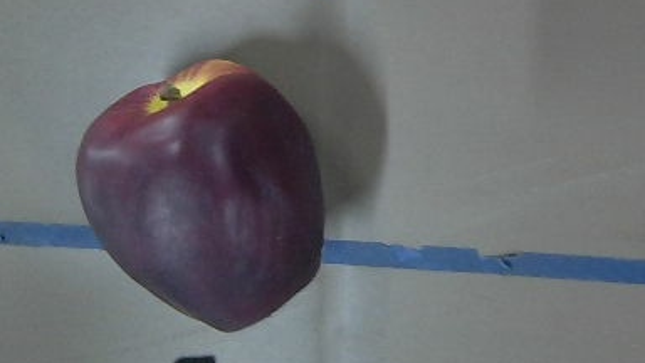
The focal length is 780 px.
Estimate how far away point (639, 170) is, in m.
0.276
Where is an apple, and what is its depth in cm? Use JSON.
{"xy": [197, 172], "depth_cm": 22.6}
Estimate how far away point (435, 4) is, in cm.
27.0
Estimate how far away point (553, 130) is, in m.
0.275
